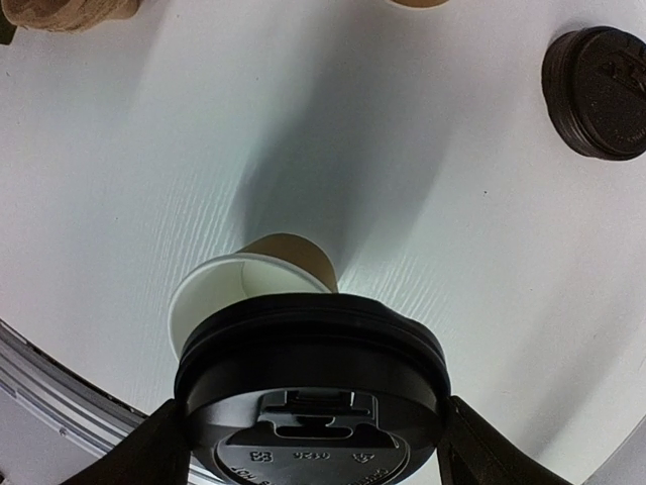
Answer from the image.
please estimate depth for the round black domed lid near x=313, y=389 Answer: about 7.1 centimetres
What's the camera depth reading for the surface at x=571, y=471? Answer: about 28.2 centimetres
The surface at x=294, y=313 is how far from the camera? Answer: about 8.0 centimetres
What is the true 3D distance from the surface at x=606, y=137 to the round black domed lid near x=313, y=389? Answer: about 21.8 centimetres
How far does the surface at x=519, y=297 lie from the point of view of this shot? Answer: about 22.5 centimetres
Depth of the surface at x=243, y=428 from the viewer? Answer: about 7.8 centimetres
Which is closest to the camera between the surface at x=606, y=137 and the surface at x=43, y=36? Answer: the surface at x=606, y=137
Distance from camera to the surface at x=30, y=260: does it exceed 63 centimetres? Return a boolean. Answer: false
